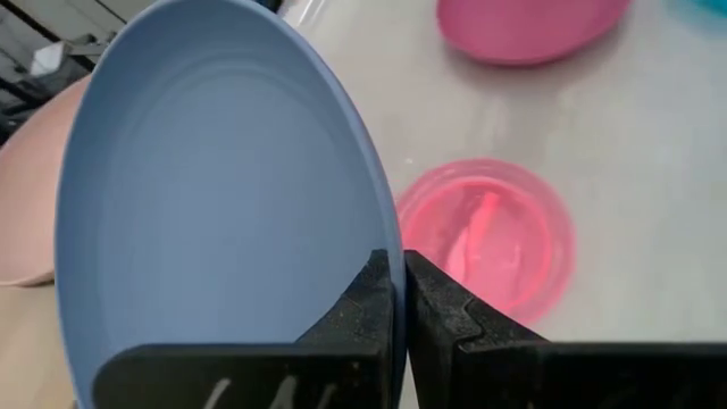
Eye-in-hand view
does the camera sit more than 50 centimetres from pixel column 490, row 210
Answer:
no
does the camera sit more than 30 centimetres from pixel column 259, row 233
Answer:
no
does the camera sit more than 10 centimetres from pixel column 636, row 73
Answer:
yes
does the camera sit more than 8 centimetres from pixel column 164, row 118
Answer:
yes
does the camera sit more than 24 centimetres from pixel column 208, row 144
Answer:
no
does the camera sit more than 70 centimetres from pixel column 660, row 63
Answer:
no
